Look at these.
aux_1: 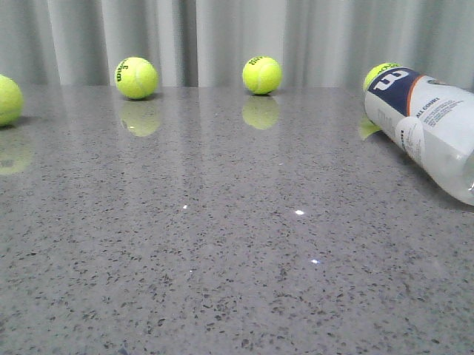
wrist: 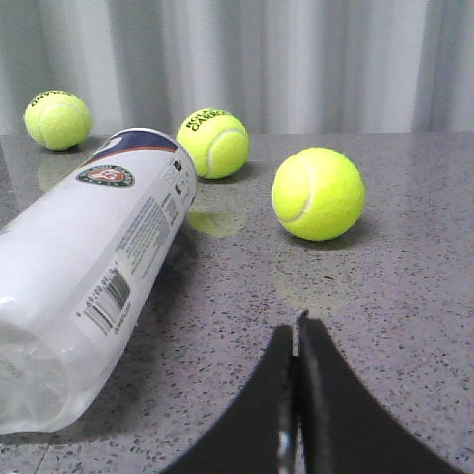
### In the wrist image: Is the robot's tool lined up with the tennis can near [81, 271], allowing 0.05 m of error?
No

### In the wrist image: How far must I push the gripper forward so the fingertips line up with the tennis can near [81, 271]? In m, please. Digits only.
0.079

